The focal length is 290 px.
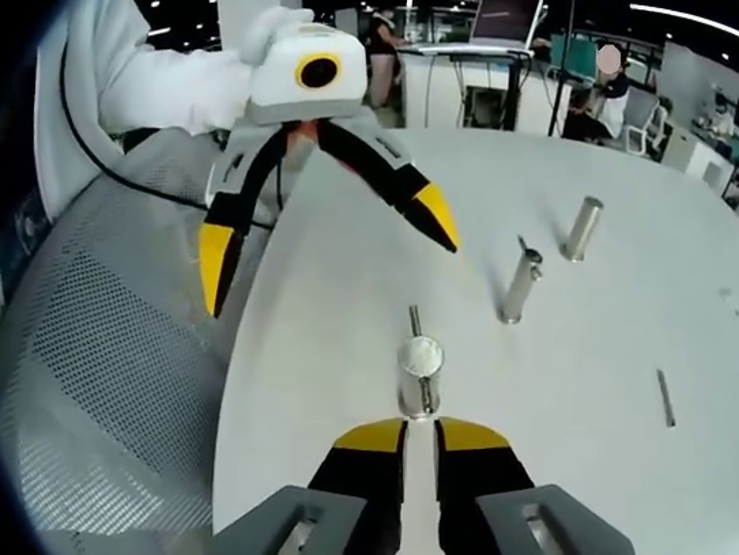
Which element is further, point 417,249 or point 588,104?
point 588,104

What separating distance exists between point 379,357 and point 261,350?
0.292 feet

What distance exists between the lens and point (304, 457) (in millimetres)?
147

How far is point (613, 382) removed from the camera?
14.3 centimetres

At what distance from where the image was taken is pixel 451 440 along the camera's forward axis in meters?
0.085

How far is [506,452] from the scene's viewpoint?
7.1 centimetres

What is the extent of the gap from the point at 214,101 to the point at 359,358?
259 mm

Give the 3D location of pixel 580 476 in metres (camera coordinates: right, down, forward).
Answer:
(0.123, 0.120, 0.108)

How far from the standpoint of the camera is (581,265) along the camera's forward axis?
22.3 cm

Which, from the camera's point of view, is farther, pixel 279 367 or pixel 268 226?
pixel 268 226

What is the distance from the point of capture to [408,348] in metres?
0.119

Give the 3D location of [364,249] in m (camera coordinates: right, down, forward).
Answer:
(-0.005, -0.026, 0.266)

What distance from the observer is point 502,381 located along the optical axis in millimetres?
164

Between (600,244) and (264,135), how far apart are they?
1.094ft

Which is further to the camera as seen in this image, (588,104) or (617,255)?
(588,104)

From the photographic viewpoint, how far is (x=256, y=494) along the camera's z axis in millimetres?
130

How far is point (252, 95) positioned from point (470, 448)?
0.211 m
